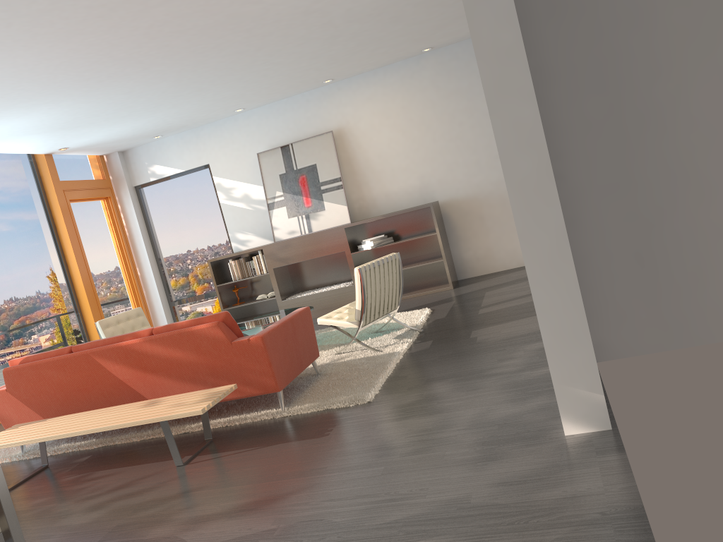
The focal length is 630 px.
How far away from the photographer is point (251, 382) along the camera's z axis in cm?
457

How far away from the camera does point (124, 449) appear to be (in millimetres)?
4780

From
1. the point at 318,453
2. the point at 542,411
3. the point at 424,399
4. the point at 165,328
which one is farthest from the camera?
the point at 165,328

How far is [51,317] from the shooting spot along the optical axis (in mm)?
8376

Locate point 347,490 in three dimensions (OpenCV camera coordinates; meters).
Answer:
(-0.07, 1.11, 3.09)

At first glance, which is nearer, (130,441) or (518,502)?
(518,502)

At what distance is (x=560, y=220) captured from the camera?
2917mm

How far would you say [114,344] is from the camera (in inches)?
187

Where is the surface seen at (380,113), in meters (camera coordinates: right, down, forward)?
(0.26, -2.14, 8.79)

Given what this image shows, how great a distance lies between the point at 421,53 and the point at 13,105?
198 inches

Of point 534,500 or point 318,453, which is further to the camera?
point 318,453

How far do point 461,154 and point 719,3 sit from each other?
5.12 meters

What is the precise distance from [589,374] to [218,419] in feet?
9.66

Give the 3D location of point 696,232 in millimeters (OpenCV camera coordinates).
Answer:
(1994, -196, 3726)

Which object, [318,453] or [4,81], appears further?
[4,81]

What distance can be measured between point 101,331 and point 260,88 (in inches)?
142

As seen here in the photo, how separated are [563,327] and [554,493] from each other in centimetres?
79

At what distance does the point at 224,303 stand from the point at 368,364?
447cm

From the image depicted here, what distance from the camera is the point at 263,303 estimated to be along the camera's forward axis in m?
9.55

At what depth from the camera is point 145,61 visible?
19.1ft

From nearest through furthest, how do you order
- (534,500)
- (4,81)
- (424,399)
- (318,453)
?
(534,500) < (318,453) < (424,399) < (4,81)

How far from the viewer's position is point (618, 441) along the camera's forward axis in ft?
9.40

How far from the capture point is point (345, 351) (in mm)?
5973
